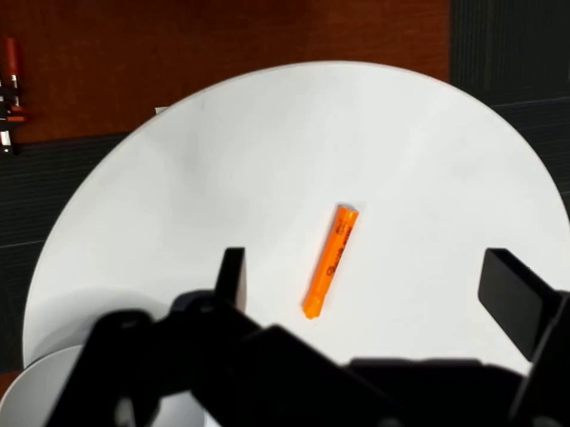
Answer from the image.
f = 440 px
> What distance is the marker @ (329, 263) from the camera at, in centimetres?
approx. 40.2 centimetres
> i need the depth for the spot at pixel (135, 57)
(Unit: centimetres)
approx. 101.1 centimetres
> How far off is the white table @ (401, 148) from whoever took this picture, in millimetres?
approx. 414 millimetres
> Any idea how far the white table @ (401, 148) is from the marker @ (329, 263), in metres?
approx. 0.128 metres
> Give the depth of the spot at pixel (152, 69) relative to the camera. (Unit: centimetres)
approx. 102.5 centimetres
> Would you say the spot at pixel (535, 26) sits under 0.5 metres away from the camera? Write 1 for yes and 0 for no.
0
